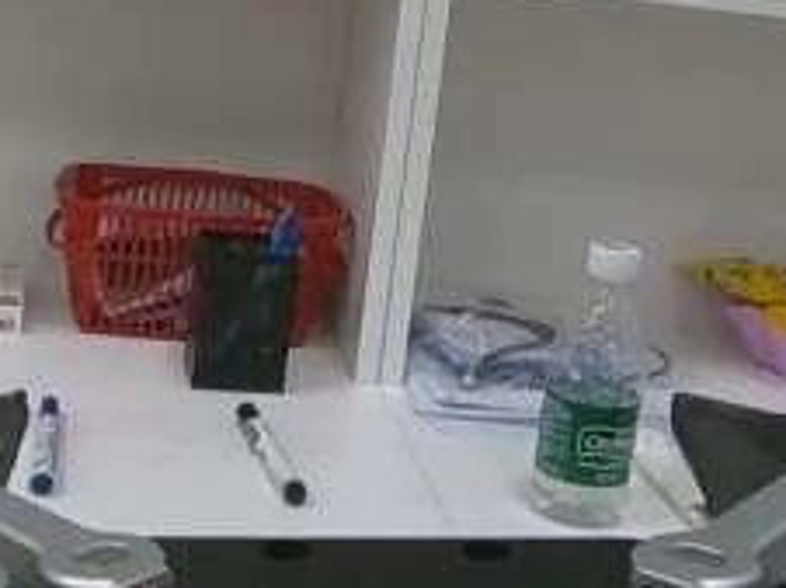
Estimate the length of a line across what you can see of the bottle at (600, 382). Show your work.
Physical size ~ 5.5 cm
Opposite edges: (550, 375), (639, 389)
Size in the image = sqrt((639 - 550)**2 + (389 - 375)**2) = 90 px
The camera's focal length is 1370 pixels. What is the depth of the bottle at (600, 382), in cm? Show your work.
Distance from the camera = focal length * physical size / size in the image = 1370 * 5.5 / 90 = 83.7 cm
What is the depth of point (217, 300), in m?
1.034
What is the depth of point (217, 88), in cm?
129.6
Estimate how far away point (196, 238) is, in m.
1.087
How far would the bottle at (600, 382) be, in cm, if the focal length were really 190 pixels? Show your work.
Distance from the camera = focal length * physical size / size in the image = 190 * 5.5 / 90 = 11.6 cm
